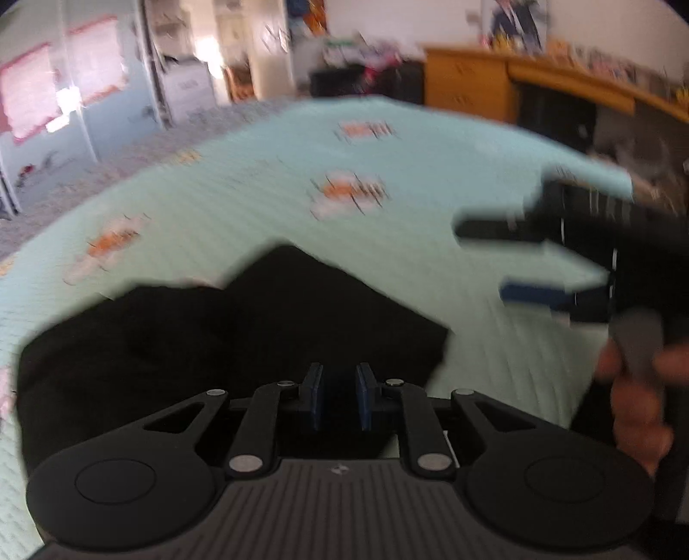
Prompt: Judging by depth only, is the spot at 356,88 nearer to the viewer than the spot at 162,133? Return a boolean.
Response: False

Prompt: Farther one, the spot at 180,246 or the spot at 451,357?
Response: The spot at 180,246.

Prompt: Is the spot at 490,192 nearer to the point the photo was taken from than the spot at 470,502? Return a boolean.
Response: False

Prompt: Please tell me the depth of the spot at 169,96 as seen from the camera.
Response: 1714 mm.

